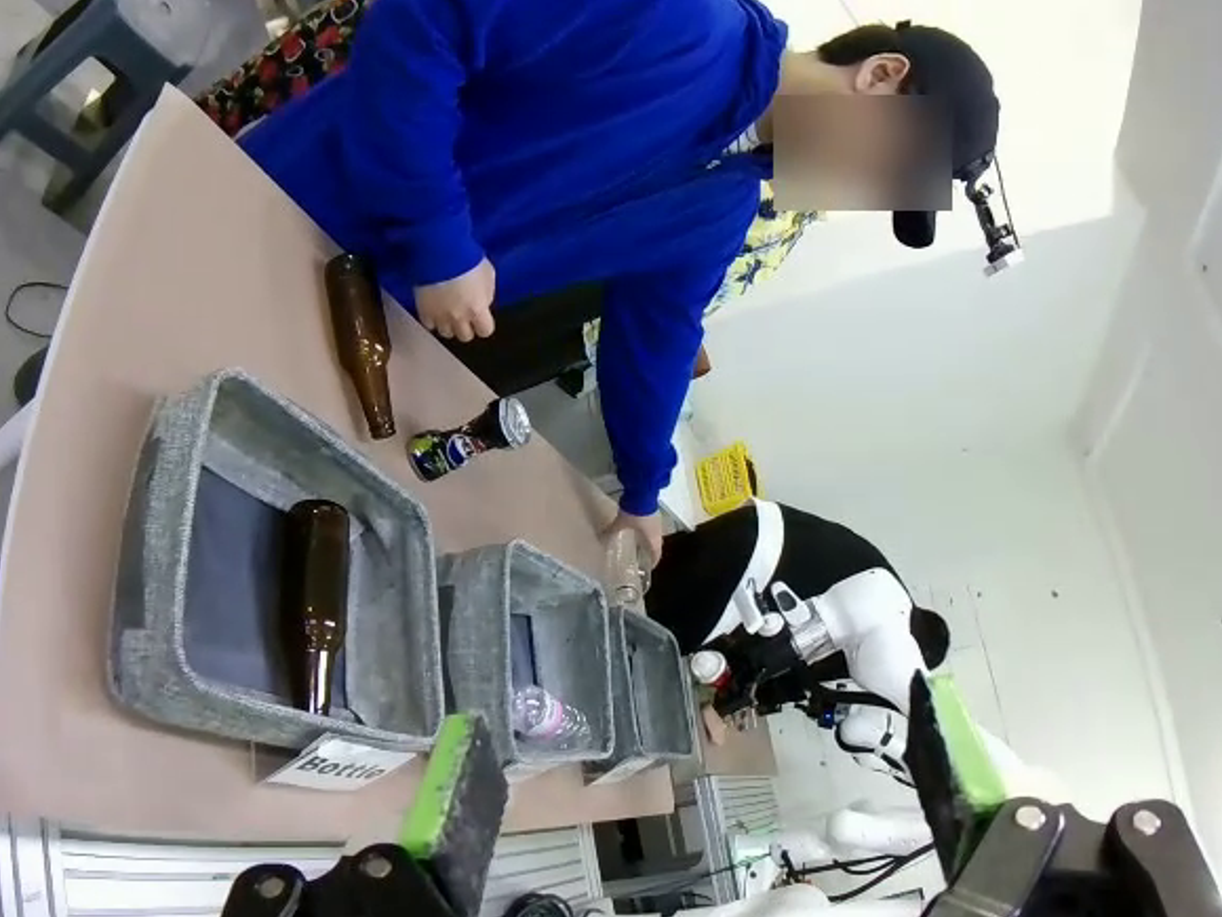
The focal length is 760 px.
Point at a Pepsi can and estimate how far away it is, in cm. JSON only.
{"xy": [468, 441], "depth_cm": 79.5}
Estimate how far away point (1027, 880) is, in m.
0.080
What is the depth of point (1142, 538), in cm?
302.3
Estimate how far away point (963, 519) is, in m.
3.618
